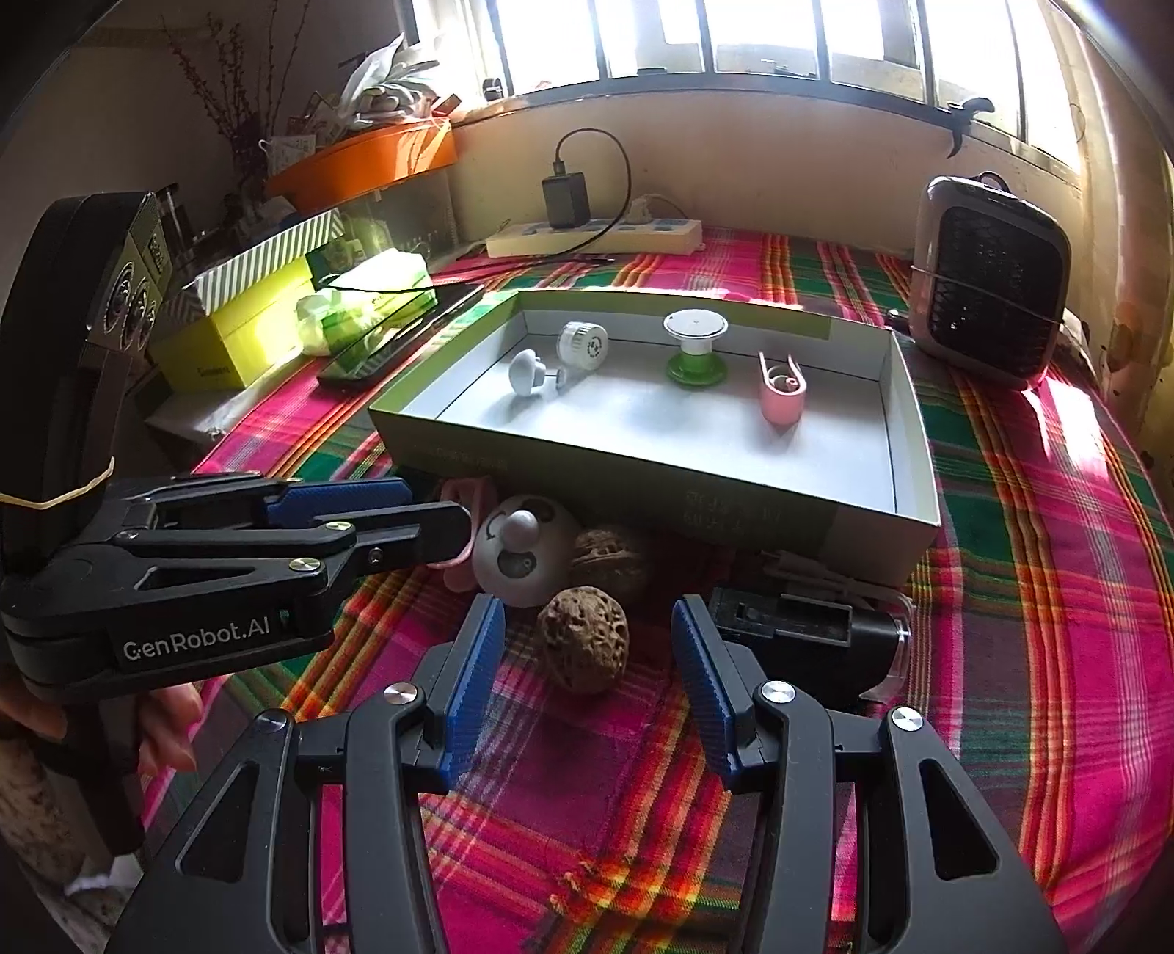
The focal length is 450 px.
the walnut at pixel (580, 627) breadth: 1 inch
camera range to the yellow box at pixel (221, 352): 13 inches
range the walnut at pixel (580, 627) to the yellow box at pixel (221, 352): 18 inches
